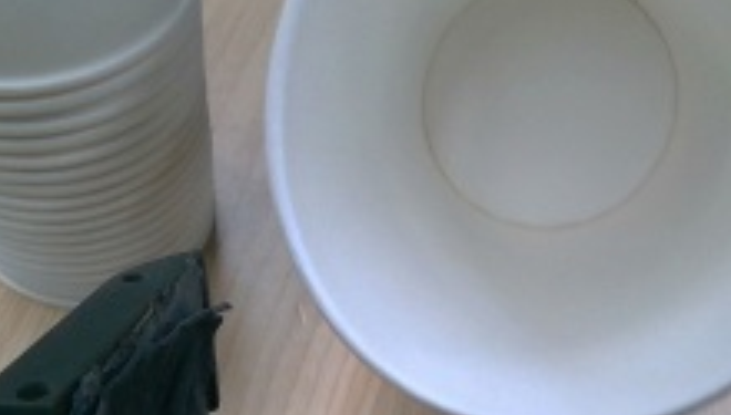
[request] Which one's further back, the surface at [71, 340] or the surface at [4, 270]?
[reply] The surface at [4, 270], I'd say.
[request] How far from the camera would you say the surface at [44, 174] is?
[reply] 16.3 cm or so.
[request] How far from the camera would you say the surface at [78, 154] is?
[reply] The depth is 16.1 cm.
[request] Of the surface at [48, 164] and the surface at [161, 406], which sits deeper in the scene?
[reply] The surface at [48, 164], by depth.
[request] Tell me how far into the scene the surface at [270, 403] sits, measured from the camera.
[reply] Maybe 20.7 cm.
